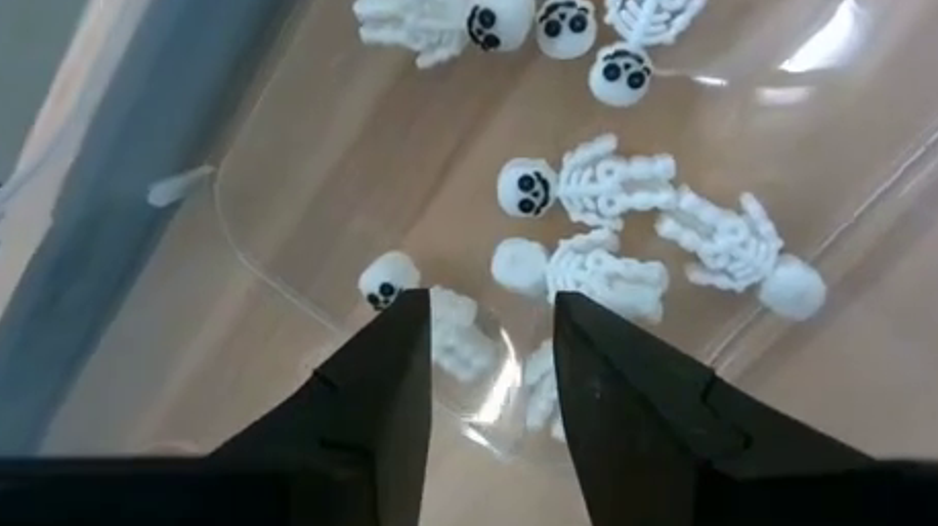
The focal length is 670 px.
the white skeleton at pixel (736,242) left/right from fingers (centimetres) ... 5.1 to the right
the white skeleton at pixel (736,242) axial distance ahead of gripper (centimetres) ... 2.6
